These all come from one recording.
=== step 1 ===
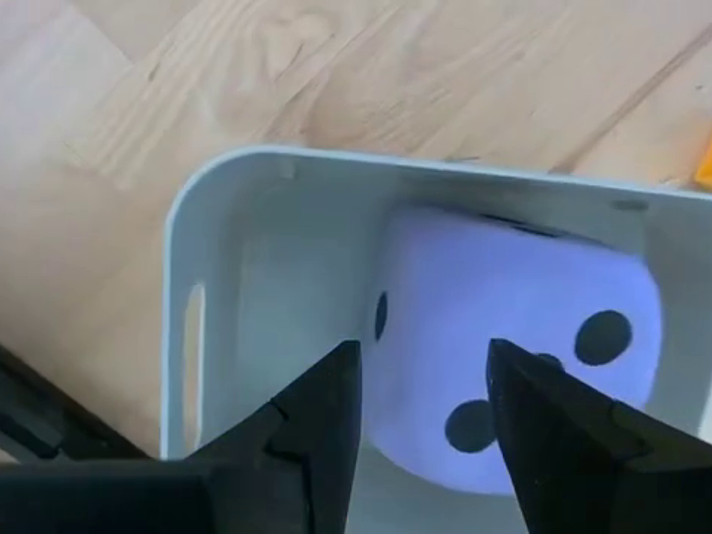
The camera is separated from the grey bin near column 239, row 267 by 19.9 cm.
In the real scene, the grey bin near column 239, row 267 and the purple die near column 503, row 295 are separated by 11.5 cm, point to point.
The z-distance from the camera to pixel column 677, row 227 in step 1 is 18.0 cm.
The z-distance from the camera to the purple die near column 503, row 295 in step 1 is 12.2 cm.
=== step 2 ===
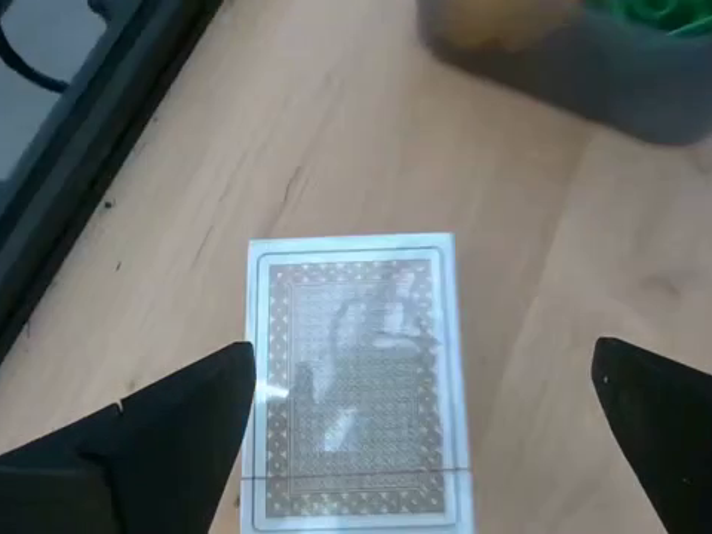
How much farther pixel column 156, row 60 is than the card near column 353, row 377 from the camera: 3.9 cm.
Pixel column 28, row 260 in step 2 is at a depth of 16.1 cm.
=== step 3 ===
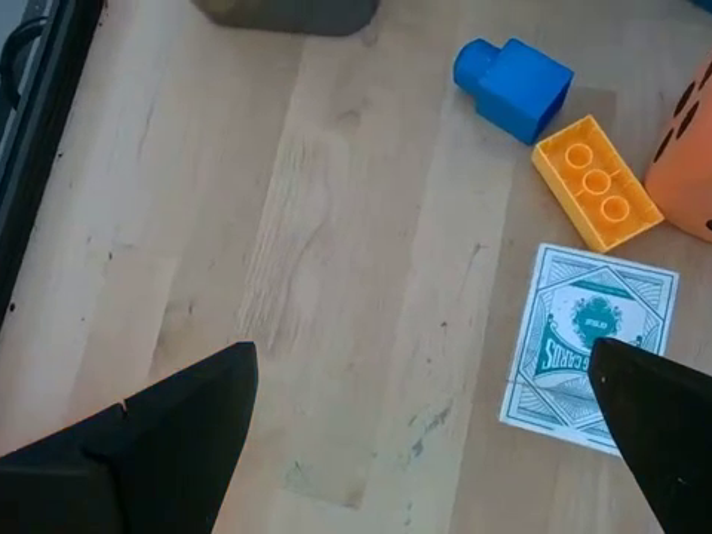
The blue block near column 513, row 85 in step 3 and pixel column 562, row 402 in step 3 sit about 15.8 cm from each other.
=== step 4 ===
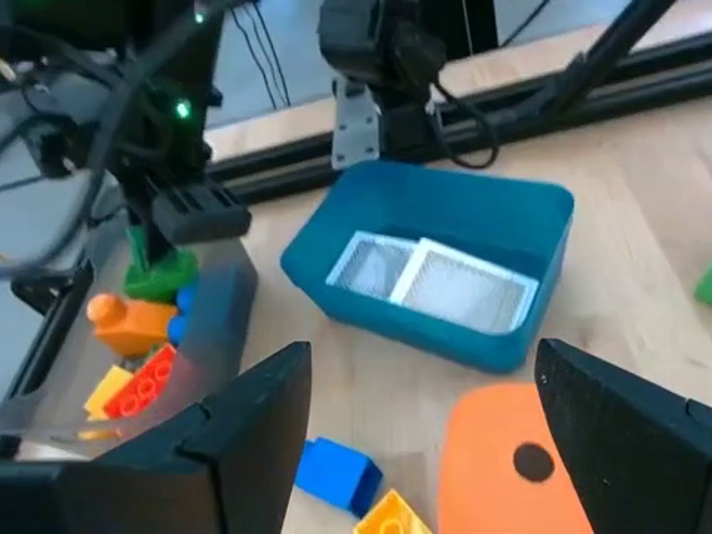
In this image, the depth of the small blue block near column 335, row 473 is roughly 28.1 cm.
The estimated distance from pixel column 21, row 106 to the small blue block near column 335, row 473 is 27.8 cm.
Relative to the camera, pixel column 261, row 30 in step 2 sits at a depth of 19.4 cm.
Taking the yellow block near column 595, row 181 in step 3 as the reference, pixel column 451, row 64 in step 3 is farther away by 4.7 cm.
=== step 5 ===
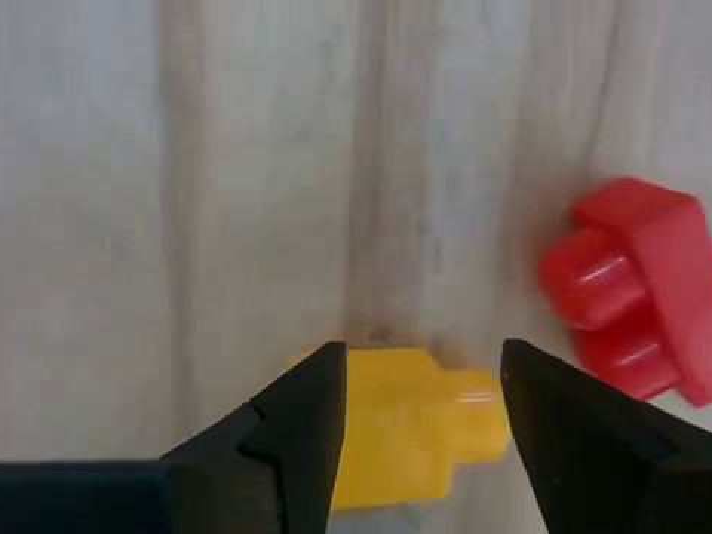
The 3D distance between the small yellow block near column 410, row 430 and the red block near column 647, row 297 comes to 7.1 cm.
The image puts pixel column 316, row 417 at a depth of 7.6 cm.
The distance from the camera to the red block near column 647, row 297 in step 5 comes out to 12.2 cm.
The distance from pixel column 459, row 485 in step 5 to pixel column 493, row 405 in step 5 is 5.7 cm.
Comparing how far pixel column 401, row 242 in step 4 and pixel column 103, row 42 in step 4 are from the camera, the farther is pixel column 401, row 242 in step 4.
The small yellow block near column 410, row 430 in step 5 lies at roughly 11.9 cm from the camera.
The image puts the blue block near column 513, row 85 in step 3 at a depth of 24.1 cm.
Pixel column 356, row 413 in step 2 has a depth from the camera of 13.8 cm.
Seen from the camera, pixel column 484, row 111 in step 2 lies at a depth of 18.0 cm.
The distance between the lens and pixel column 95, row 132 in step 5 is 11.7 cm.
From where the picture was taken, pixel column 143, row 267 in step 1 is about 19.6 cm away.
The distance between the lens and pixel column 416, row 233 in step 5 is 13.7 cm.
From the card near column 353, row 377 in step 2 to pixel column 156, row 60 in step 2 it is 13.7 cm.
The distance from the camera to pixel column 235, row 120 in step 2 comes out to 18.5 cm.
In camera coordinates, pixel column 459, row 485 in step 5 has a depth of 16.7 cm.
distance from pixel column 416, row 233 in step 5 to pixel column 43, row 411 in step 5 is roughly 11.4 cm
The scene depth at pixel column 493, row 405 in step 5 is 12.7 cm.
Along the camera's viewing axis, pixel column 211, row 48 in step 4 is 29.5 cm out.
